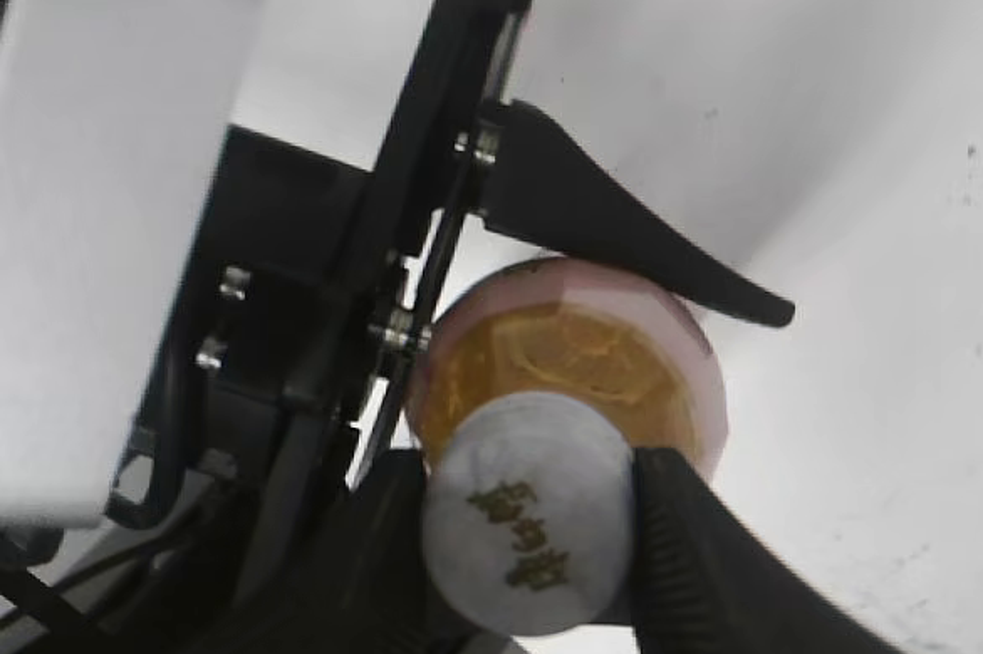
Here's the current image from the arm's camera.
1. How far would the fingers have to move in a straight line to touch the cap at (529, 512)?
0.016 metres
